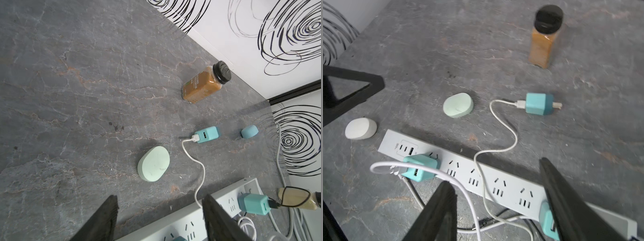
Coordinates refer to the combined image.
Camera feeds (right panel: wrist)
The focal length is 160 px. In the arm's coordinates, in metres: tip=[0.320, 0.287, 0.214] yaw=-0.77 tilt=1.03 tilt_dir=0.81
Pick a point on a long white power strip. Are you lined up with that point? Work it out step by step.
Long white power strip: pixel (469, 172)
Going straight down, the gripper lands at: (501, 204)
Gap right in the image ≈ -0.053 m
Gap up in the image ≈ 0.043 m
Image right, in the arm's axes = (cos(yaw), sin(yaw)) = (cos(-0.77), sin(-0.77)) = (0.718, -0.696)
Image up, in the arm's axes = (-sin(yaw), cos(yaw)) = (0.696, 0.718)
Move = gap right · image right + gap up · image up = -0.053 · (0.718, -0.696) + 0.043 · (0.696, 0.718) = (-0.008, 0.068) m
Goal = tip + move = (0.320, 0.287) + (-0.008, 0.068) = (0.312, 0.355) m
Distance to move = √((-0.008)² + 0.068²) = 0.068 m
Lined up (within 0.02 m)? 0.068 ≥ 0.02, so no
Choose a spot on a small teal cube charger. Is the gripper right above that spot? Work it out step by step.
Small teal cube charger: pixel (539, 104)
Going straight down, the gripper lands at: (501, 204)
Gap right in the image ≈ 0.070 m
Gap up in the image ≈ 0.149 m
Image right, in the arm's axes = (cos(yaw), sin(yaw)) = (cos(-0.77), sin(-0.77)) = (0.718, -0.696)
Image up, in the arm's axes = (-sin(yaw), cos(yaw)) = (0.696, 0.718)
Move = gap right · image right + gap up · image up = 0.070 · (0.718, -0.696) + 0.149 · (0.696, 0.718) = (0.154, 0.058) m
Goal = tip + move = (0.320, 0.287) + (0.154, 0.058) = (0.474, 0.345) m
Distance to move = √(0.154² + 0.058²) = 0.165 m
Lined up (within 0.02 m)? 0.165 ≥ 0.02, so no
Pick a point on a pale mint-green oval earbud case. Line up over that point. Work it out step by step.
Pale mint-green oval earbud case: pixel (458, 105)
Going straight down, the gripper lands at: (501, 204)
Gap right in the image ≈ -0.090 m
Gap up in the image ≈ 0.166 m
Image right, in the arm's axes = (cos(yaw), sin(yaw)) = (cos(-0.77), sin(-0.77)) = (0.718, -0.696)
Image up, in the arm's axes = (-sin(yaw), cos(yaw)) = (0.696, 0.718)
Move = gap right · image right + gap up · image up = -0.090 · (0.718, -0.696) + 0.166 · (0.696, 0.718) = (0.051, 0.182) m
Goal = tip + move = (0.320, 0.287) + (0.051, 0.182) = (0.371, 0.469) m
Distance to move = √(0.051² + 0.182²) = 0.189 m
Lined up before moving (within 0.02 m)? 0.189 ≥ 0.02, so no
